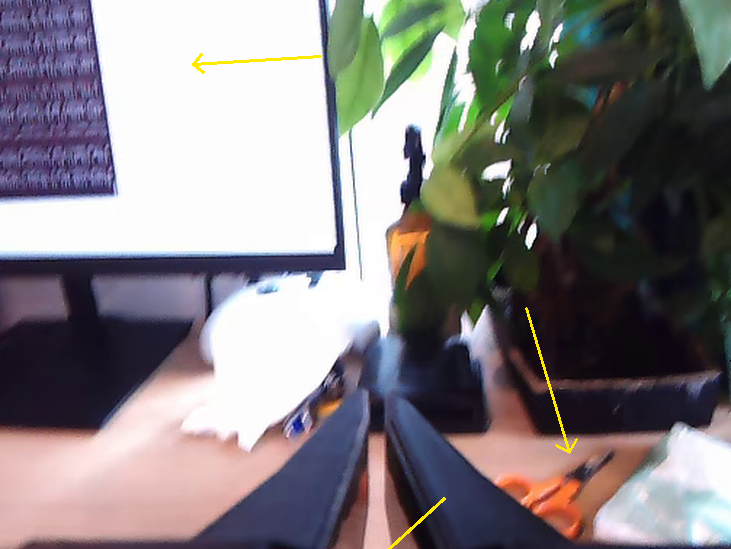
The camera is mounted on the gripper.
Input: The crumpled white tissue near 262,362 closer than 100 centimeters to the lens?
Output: Yes
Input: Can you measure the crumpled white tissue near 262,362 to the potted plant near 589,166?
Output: 26.4 centimeters
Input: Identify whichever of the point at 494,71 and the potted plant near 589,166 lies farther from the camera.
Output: The point at 494,71
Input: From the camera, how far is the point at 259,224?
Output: 45.0 centimeters
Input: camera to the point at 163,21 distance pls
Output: 41.7 centimeters
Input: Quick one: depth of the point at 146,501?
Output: 40.7 centimeters
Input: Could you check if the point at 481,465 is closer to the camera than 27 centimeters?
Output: No
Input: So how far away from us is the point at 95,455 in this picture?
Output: 45.7 centimeters
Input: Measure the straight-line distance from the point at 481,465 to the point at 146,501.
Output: 20.8 centimeters
